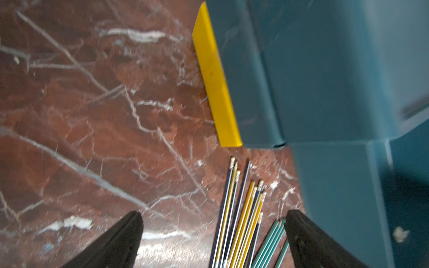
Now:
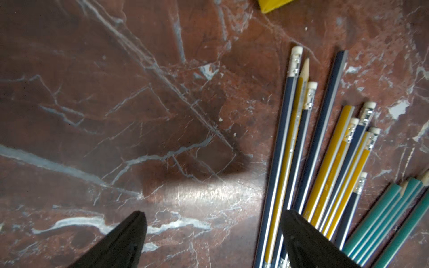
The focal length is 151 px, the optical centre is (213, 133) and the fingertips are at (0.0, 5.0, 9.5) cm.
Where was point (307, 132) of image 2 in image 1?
[236, 191]
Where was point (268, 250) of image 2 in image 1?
[217, 254]
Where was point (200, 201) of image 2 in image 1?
[188, 221]
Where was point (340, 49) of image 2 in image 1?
[249, 159]
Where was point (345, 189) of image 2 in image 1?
[253, 221]
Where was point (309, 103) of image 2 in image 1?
[237, 179]
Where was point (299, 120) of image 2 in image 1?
[233, 186]
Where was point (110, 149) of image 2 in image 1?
[154, 191]
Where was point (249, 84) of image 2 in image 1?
[215, 169]
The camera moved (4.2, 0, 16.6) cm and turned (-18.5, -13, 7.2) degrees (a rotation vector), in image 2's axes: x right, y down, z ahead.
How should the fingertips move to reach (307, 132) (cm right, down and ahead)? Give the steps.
In image 1: (236, 191)
Lens distortion: small
With the camera's turn undone = (236, 191) rotated by (18.5, 13, -7.2) degrees = (275, 136)
Parallax in x = 275 − 307 = -32 px
Pixels from centre = 275 − 213 = 62 px
Depth = (focal length × move right − pixels from centre × move ahead) / parallax = (151 × 4.2 − 62 × 16.6) / (-32) = (634.2 − 1029.2) / (-32) = -395 / (-32) = 12.3 cm
Right of the camera = (x − centre x) × depth / focal length = (307 − 213) × 12.3 / 151 = 7.7 cm
Down from the camera = (y − centre y) × depth / focal length = (132 − 133) × 12.3 / 151 = -0.1 cm
Offset = (right, down, depth) − fingertips = (7.7, -0.1, 12.3) − (0.0, 5.0, 9.5) = (7.7, -5.1, 2.8) cm
Is that point where the fingertips would close? no
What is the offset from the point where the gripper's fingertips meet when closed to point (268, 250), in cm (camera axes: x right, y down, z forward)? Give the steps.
In image 1: (217, 254)
Lens distortion: small, but non-square pixels can throw off triangulation
Depth by eye ≈ 13.5 cm
Right of the camera ≈ 4.9 cm
Down from the camera ≈ 9.9 cm
Offset = (right, down, depth) − fingertips = (4.9, 9.9, 13.5) − (0.0, 5.0, 9.5) = (4.9, 4.9, 4.0) cm
Is that point where the fingertips would close? no
